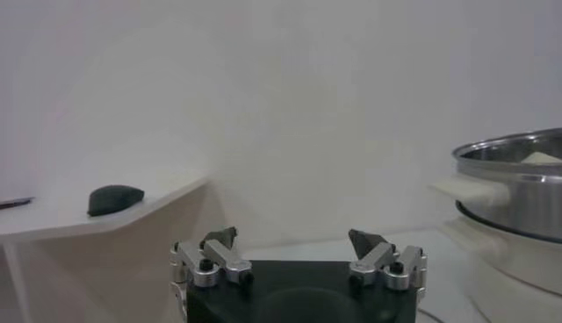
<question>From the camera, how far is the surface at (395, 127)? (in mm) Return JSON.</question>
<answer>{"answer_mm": 660}</answer>
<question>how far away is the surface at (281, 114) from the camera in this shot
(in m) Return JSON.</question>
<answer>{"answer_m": 0.691}</answer>
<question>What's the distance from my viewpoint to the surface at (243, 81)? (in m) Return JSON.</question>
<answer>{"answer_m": 0.690}</answer>
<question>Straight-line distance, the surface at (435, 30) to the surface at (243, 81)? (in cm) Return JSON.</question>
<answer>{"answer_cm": 43.9}</answer>
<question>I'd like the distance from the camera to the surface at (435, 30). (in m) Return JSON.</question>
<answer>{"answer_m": 0.616}</answer>
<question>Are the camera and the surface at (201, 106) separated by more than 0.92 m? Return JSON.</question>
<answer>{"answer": false}</answer>
